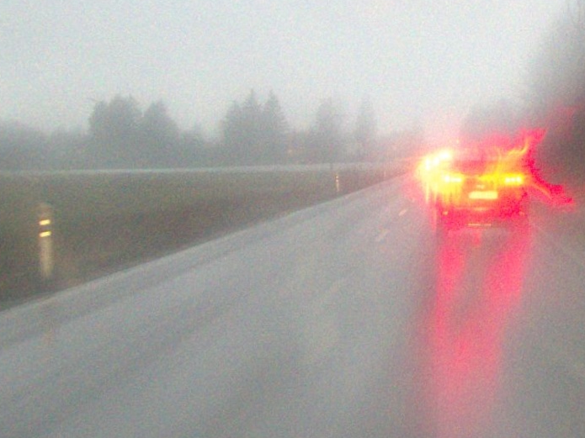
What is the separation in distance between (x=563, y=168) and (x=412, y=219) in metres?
2.89

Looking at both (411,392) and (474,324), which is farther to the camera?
(474,324)

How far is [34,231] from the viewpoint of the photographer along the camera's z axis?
65.0 feet

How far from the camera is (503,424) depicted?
7843mm

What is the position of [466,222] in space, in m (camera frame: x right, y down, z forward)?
(3.12, 0.06, 24.29)

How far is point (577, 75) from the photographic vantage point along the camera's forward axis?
52.3m

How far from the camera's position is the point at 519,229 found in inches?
953

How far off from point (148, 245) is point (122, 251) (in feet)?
2.99

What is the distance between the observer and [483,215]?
24.2 metres

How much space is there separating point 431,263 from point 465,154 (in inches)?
78.2

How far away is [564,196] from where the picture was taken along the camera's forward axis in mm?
24216

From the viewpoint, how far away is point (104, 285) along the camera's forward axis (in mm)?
19168

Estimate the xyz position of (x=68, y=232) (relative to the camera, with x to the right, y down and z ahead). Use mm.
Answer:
(-3139, 172, 19959)

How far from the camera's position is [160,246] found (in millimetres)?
27588

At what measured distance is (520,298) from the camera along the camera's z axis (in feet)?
79.3

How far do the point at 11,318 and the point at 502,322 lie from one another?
11290 mm

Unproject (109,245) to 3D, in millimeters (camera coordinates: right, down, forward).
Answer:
(-3451, 468, 26841)

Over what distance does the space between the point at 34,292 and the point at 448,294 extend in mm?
8537

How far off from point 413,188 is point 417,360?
46.3 ft
